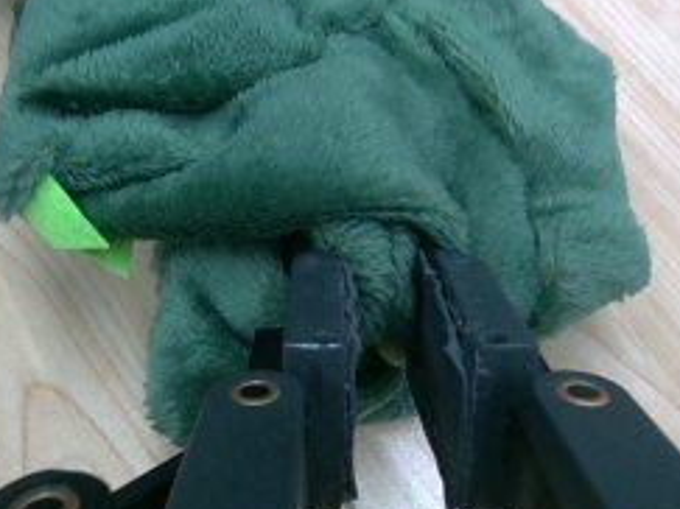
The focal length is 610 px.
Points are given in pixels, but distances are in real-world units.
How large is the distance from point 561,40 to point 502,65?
0.055 feet

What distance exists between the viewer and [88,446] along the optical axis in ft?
0.437

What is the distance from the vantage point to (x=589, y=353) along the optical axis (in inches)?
6.15

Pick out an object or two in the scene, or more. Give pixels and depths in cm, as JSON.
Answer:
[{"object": "small bright green tag", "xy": [62, 219], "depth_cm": 9.7}]

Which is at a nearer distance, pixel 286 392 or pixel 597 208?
pixel 286 392

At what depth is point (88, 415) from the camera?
0.447 ft

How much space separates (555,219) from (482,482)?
6.0 centimetres

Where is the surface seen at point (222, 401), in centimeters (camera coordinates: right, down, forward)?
(-1.3, 1.6, 6.7)

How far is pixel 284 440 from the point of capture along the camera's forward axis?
6.1cm

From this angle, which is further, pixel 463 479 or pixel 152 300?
pixel 152 300

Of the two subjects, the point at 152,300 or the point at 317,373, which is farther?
the point at 152,300

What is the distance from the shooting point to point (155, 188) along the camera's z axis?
0.307 ft

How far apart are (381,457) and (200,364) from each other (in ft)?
0.210

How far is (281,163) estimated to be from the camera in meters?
0.090

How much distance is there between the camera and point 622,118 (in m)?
0.195

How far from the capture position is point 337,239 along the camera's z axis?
0.307 ft

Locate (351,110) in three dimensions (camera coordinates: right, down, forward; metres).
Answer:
(0.002, -0.022, 0.093)

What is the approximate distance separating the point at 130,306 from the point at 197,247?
0.198 feet
